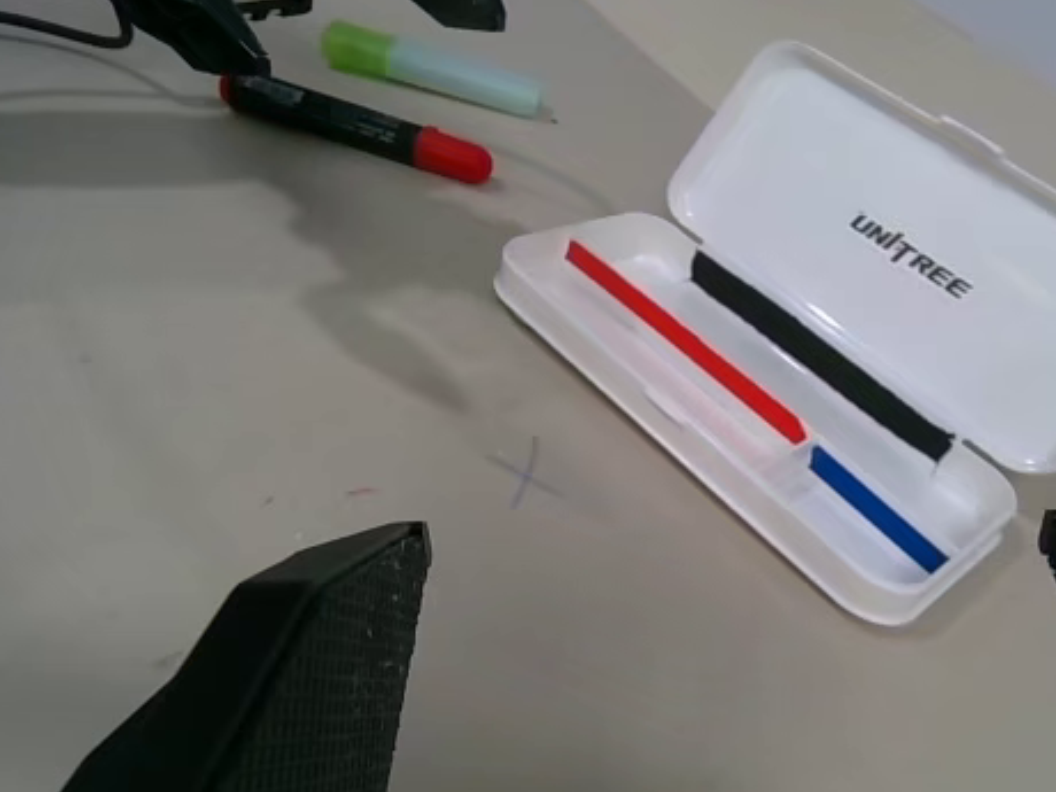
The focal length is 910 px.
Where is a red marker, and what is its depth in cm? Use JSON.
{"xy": [359, 125], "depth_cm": 37.7}
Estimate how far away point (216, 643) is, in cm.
6.9
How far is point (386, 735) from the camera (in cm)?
9.0
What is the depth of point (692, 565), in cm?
28.2
